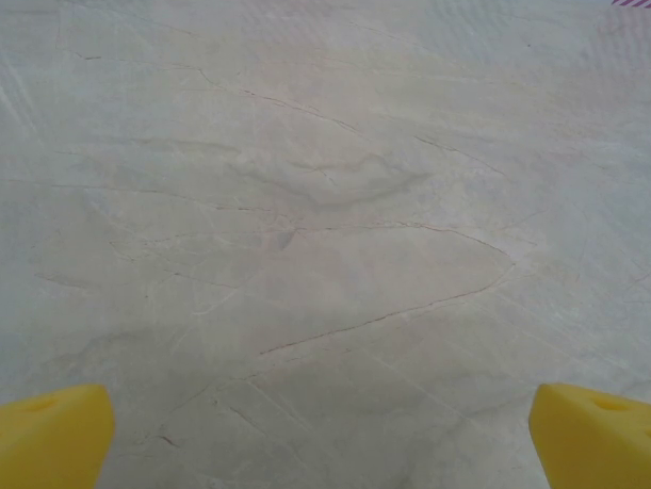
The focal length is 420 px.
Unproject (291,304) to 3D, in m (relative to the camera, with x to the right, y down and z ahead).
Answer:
(-0.013, 0.023, 0.164)

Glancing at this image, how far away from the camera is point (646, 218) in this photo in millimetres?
214

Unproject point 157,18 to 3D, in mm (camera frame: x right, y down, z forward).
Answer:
(-117, -156, 287)

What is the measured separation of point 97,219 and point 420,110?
0.18 m

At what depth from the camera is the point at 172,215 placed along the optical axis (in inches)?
7.27

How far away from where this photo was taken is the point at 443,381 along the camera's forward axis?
151 millimetres

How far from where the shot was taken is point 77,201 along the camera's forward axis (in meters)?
0.18

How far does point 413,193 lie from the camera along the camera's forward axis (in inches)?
8.18

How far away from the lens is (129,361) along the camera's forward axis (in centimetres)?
14.4

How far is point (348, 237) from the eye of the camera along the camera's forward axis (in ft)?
0.61

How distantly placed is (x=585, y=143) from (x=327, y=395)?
21.6 cm

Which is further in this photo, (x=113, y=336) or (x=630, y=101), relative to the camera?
(x=630, y=101)

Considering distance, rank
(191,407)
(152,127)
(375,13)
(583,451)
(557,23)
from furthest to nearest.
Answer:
(557,23) > (375,13) > (152,127) > (191,407) > (583,451)

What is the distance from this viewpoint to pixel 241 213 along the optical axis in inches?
7.45

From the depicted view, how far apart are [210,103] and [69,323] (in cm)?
14.0

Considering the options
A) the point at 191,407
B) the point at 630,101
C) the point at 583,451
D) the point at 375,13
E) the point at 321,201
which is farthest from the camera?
the point at 375,13

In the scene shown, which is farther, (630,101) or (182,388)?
(630,101)

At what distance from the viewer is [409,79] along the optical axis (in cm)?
27.0

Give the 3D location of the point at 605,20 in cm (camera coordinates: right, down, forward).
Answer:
(23.6, -18.8, 35.5)

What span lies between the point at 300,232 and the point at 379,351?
0.06m

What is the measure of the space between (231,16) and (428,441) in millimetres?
297

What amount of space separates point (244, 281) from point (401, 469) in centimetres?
8.8

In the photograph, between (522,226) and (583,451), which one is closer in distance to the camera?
(583,451)
